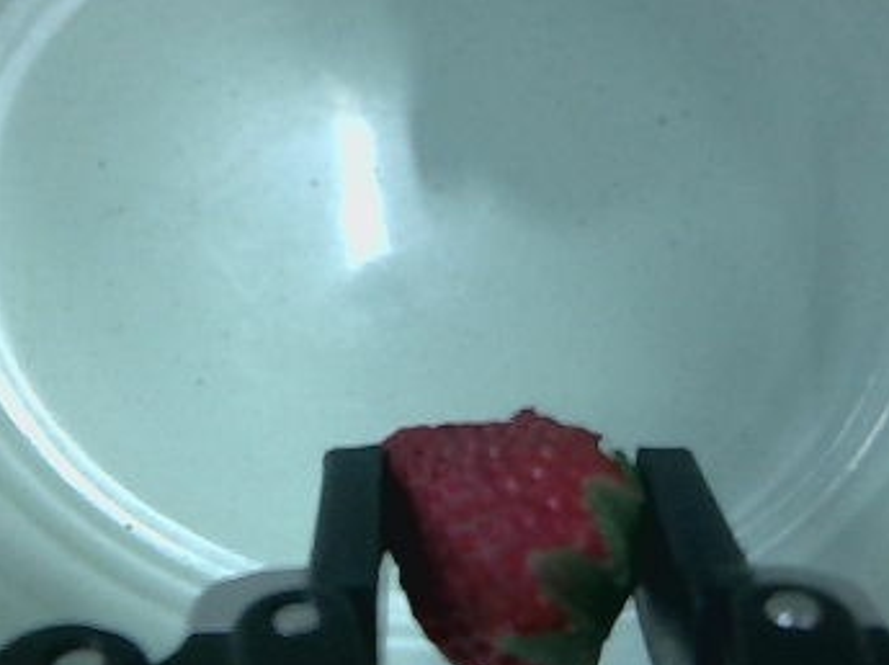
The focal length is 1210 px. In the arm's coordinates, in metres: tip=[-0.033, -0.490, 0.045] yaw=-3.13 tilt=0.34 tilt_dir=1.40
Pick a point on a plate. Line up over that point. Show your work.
Plate: at (313, 57)
Where the gripper would land: (519, 333)
Error right in the picture ≈ -0.028 m
Error up in the picture ≈ 0.048 m
Picture right, in the arm's axes = (cos(yaw), sin(yaw)) = (cos(-3.13), sin(-3.13)) = (-1.000, -0.012)
Picture up, in the arm's axes = (-sin(yaw), cos(yaw)) = (0.012, -1.000)
Move = error right · picture right + error up · picture up = -0.028 · (-1.000, -0.012) + 0.048 · (0.012, -1.000) = (0.029, -0.048) m
New position = tip + move = (-0.033, -0.490) + (0.029, -0.048) = (-0.004, -0.538) m
Length of the move = √(0.029² + (-0.048)²) = 0.056 m
Lined up already (within 0.02 m)? 0.056 ≥ 0.02, so no
